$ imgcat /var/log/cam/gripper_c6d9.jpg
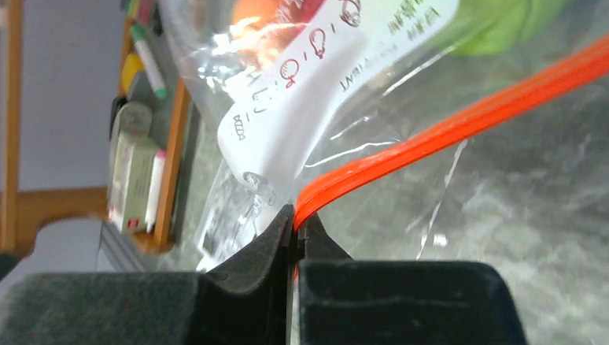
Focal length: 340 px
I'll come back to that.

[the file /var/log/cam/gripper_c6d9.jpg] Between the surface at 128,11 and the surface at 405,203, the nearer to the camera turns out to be the surface at 405,203.
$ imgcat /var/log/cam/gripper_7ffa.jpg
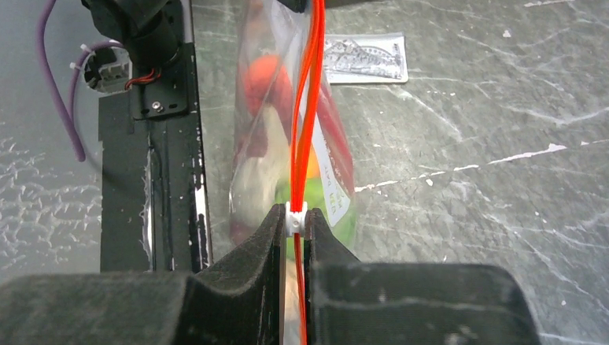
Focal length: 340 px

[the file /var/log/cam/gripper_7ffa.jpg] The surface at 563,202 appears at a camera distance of 376 millimeters.
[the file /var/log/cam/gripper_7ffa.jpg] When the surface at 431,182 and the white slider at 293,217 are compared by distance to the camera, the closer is the white slider at 293,217.
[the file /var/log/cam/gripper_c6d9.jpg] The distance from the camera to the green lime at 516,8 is 164 millimeters.
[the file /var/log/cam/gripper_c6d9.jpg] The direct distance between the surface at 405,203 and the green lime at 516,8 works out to 123 millimeters.
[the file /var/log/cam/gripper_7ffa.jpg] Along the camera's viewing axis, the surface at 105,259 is 367 millimeters out.
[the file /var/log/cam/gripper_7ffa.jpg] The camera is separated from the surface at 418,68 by 451 millimeters.
